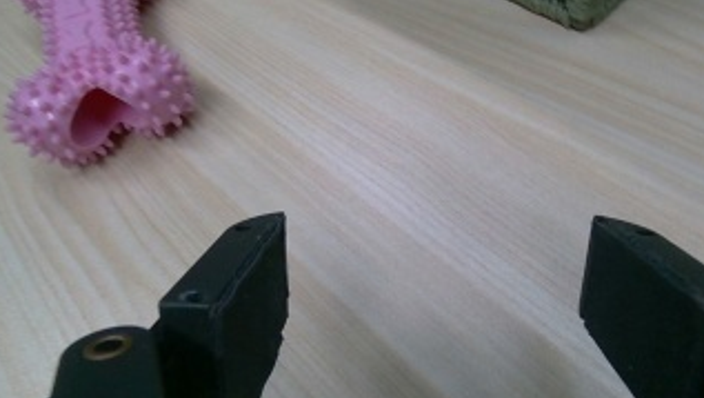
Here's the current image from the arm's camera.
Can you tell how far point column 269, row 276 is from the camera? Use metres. Approximately 0.084 metres
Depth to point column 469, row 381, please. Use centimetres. Approximately 11.6 centimetres
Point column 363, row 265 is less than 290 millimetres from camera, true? Yes
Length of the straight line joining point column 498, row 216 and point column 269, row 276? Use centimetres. Approximately 8.0 centimetres
